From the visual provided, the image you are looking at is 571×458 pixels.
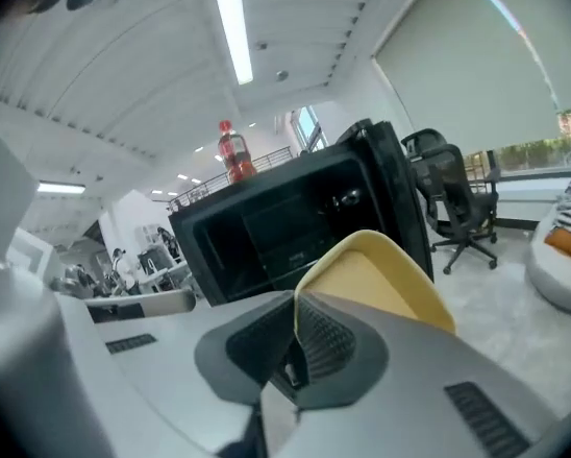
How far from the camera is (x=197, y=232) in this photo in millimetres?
260

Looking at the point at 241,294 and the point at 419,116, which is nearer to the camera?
the point at 241,294

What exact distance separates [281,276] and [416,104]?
2.46 meters

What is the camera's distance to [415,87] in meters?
1.08

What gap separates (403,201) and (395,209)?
0.02 metres

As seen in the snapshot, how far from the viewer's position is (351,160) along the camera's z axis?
24.8 centimetres

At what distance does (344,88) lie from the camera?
1995 mm

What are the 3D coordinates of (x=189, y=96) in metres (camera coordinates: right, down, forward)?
(-1.355, -1.757, 1.537)

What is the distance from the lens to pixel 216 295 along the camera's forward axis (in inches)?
10.42

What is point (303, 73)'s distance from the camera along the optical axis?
1.86 m

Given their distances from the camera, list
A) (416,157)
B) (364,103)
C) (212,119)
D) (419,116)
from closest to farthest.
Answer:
(416,157) → (419,116) → (364,103) → (212,119)

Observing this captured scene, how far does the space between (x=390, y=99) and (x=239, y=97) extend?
7.435 ft

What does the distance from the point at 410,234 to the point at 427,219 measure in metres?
1.25

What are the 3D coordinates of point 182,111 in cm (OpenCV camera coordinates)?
(-156.1, -169.8, 174.4)

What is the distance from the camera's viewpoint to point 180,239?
24.8 centimetres

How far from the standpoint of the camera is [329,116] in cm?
288.8

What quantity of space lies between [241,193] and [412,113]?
8.103 ft

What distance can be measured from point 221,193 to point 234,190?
0.02 meters

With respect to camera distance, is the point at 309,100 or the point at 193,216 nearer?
the point at 193,216

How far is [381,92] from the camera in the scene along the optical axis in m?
1.44

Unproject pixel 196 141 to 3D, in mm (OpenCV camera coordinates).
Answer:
(-1669, -1572, 2441)

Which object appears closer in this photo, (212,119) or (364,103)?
(364,103)

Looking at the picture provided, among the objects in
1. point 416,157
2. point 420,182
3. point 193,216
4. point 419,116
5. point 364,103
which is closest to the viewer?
point 193,216
